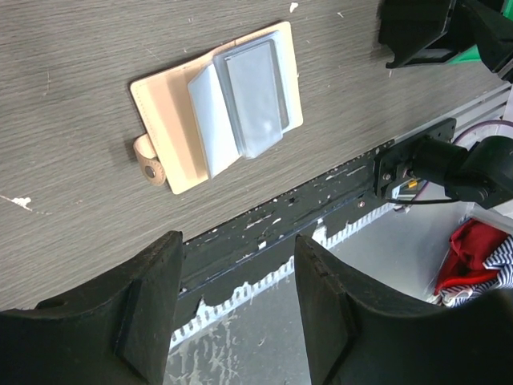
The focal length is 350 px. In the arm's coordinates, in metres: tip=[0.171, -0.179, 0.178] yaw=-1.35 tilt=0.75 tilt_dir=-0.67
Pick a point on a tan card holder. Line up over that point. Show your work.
Tan card holder: at (168, 148)
Going straight down, the gripper lands at: (116, 146)
Offset right in the image ≈ 0.039 m
Offset up in the image ≈ -0.007 m
Image right, in the arm's axes = (cos(yaw), sin(yaw)) = (cos(-1.35), sin(-1.35)) = (0.219, -0.976)
Image up, in the arm's axes = (-sin(yaw), cos(yaw)) = (0.976, 0.219)
Move = offset right * image right + offset up * image up = 0.039 * (0.219, -0.976) + (-0.007) * (0.976, 0.219) = (0.002, -0.040) m
New position = tip + move = (0.171, -0.179) + (0.002, -0.040) = (0.173, -0.219) m
Length of the move = sqrt(0.002^2 + (-0.040)^2) = 0.040 m
Lined up already (within 0.02 m)? 0.040 >= 0.02, so no
